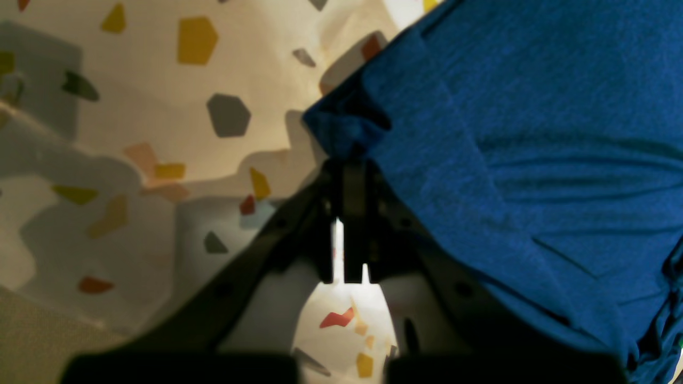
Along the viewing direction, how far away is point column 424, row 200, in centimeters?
Approx. 13.4 cm
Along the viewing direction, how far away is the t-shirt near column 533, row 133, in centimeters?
Approx. 14.0 cm
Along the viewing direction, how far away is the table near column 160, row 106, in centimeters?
Approx. 9.1 cm
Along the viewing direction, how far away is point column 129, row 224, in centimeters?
Approx. 9.8 cm
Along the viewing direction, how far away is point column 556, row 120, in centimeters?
Approx. 14.1 cm
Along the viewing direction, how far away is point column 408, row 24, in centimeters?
Approx. 11.1 cm
